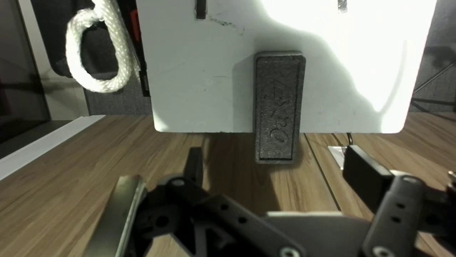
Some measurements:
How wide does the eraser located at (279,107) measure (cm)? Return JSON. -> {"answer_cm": 5.0}
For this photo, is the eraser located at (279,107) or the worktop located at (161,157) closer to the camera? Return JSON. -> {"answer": "eraser"}
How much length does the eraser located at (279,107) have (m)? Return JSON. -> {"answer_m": 0.125}
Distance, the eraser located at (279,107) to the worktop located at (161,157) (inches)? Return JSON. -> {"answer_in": 25.1}
